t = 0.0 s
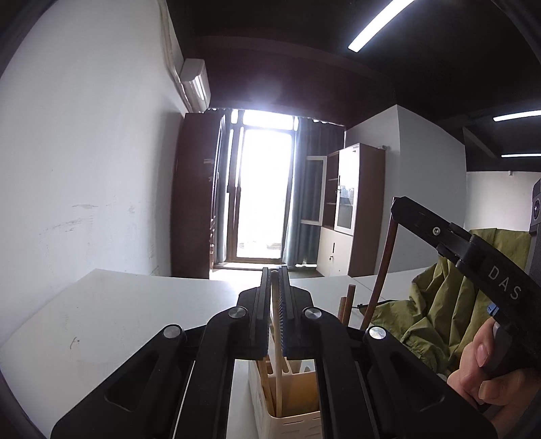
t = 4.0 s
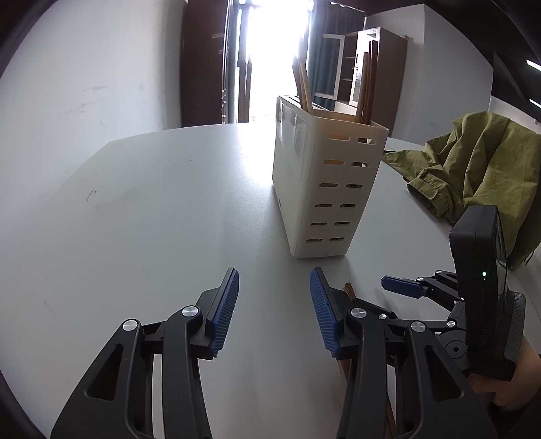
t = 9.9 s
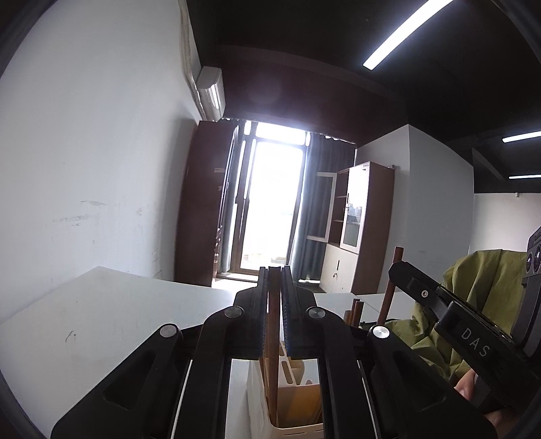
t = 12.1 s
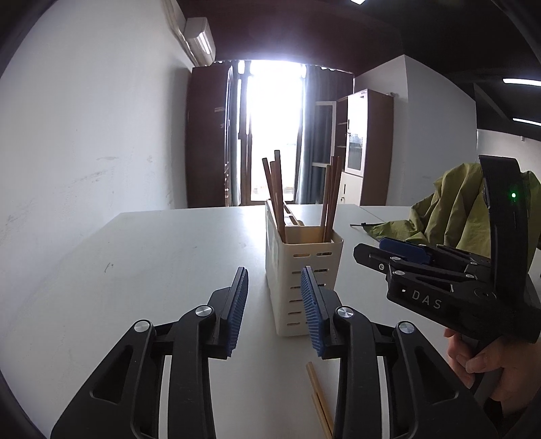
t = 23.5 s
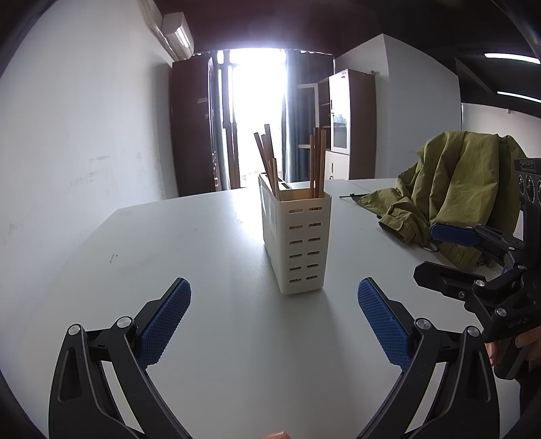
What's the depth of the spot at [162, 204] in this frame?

81.8 cm

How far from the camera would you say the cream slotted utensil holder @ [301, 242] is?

29.5 cm

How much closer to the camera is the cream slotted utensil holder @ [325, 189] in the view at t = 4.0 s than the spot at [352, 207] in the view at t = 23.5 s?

49.7 cm

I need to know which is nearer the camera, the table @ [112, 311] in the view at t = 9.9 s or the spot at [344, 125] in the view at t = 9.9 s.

The table @ [112, 311] in the view at t = 9.9 s

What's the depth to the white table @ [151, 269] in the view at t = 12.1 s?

43.0 cm

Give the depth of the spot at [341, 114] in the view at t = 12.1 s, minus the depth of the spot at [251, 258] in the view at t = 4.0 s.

231.8 cm

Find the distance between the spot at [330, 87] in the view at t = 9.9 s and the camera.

230.1 cm

